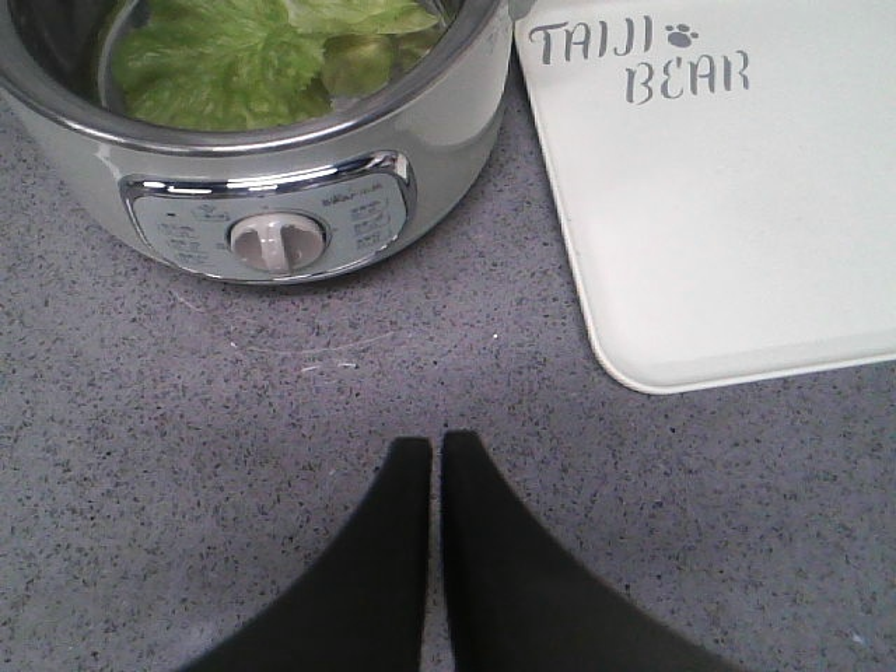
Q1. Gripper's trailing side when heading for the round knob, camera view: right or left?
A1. right

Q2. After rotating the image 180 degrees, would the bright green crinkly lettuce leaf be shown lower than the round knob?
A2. yes

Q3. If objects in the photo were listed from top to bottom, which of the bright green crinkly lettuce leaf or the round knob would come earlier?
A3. the bright green crinkly lettuce leaf

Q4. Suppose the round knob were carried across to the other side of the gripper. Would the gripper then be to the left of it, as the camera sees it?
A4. yes

